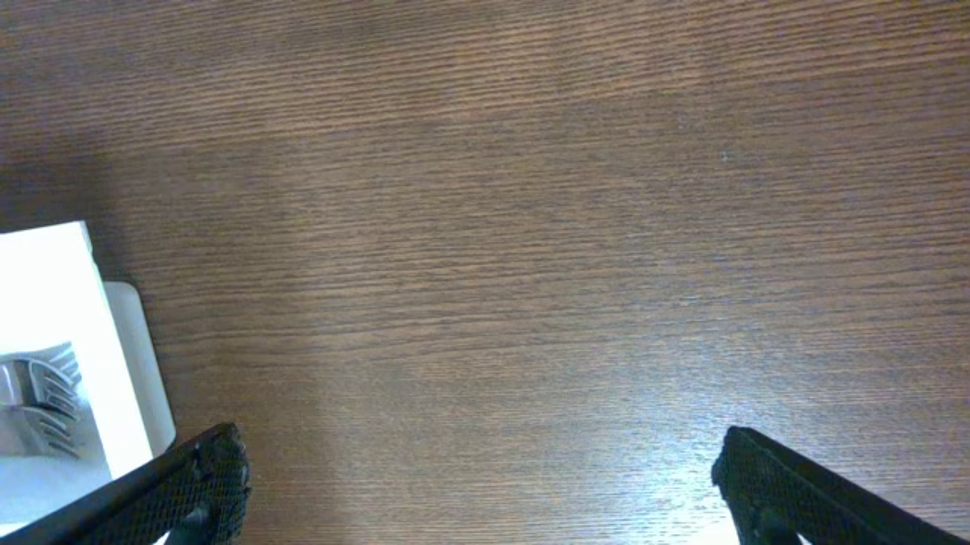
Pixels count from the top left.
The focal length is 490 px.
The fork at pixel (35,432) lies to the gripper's left.
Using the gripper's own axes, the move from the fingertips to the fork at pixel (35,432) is 21.3 cm left, 9.6 cm down and 10.6 cm forward.
